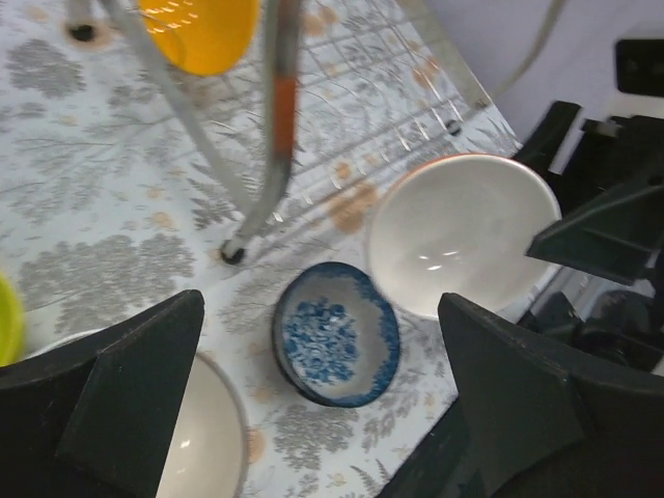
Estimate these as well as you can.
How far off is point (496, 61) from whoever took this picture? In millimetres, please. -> About 651 millimetres.
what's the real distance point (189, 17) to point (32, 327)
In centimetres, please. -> About 29 centimetres.
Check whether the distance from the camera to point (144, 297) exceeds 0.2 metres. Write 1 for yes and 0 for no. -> 1
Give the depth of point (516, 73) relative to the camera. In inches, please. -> About 19 inches.
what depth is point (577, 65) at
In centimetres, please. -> About 58 centimetres.
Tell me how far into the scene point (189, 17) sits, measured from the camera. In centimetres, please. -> About 36 centimetres.
